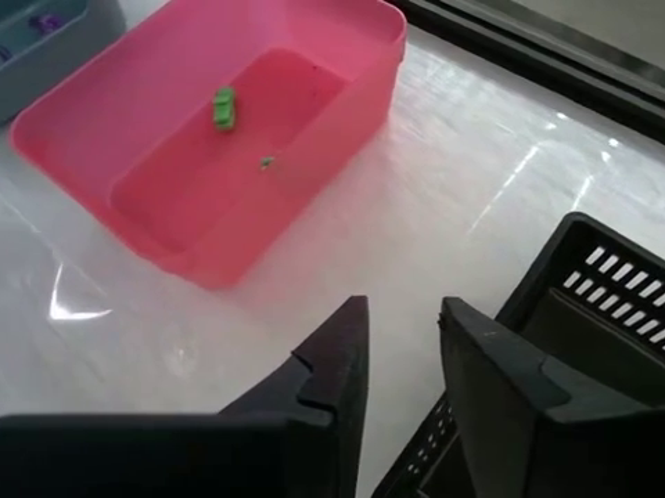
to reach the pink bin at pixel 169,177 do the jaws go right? No.
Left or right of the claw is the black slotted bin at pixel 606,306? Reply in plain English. Confirmed: right.
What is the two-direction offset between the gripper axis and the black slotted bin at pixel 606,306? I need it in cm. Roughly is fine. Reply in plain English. Move the gripper 11 cm right and 5 cm down.
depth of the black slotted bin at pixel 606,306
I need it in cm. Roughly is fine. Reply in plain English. The depth is 23 cm.
